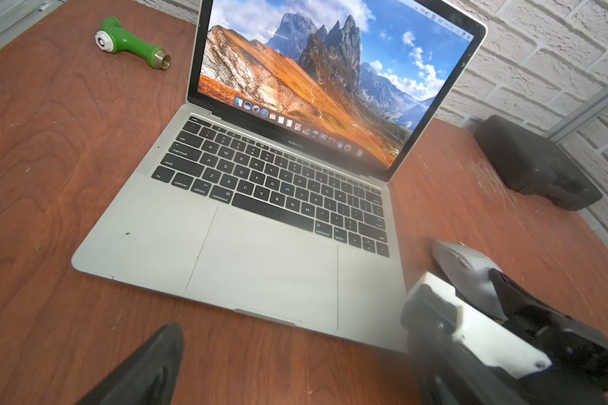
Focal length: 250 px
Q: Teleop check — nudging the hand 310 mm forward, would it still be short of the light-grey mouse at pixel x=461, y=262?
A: nope
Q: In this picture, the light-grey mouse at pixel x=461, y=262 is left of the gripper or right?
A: Right, judging by the image.
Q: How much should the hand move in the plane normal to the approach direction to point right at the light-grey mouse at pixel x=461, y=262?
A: Move 194 mm to the right and 122 mm down.
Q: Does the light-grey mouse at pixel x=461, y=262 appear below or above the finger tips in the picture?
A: In the picture, the light-grey mouse at pixel x=461, y=262 is above the finger tips.
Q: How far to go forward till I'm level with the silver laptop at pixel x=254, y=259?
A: 127 mm more.
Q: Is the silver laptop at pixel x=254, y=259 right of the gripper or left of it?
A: Confirmed: left.
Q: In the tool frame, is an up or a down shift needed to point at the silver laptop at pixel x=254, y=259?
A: For pointing at the silver laptop at pixel x=254, y=259, the required vertical shift in the gripper's own frame is down.
